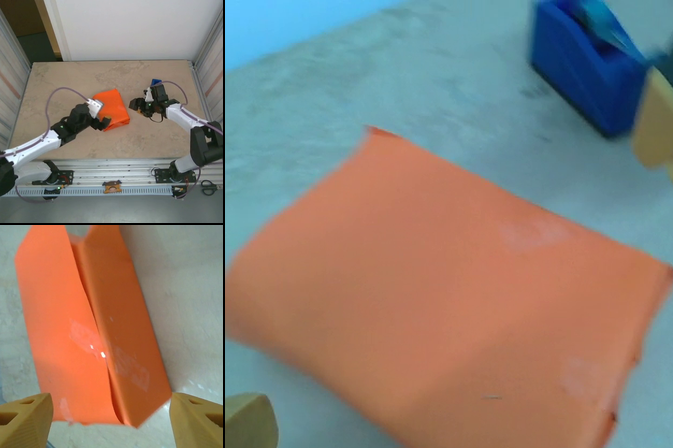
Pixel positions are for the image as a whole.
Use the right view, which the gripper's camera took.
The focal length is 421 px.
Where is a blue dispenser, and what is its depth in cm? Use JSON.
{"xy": [583, 66], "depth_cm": 38.3}
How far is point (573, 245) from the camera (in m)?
0.235
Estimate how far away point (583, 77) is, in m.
0.388
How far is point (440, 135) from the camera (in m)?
0.403
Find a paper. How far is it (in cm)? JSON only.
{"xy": [448, 344], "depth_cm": 20.5}
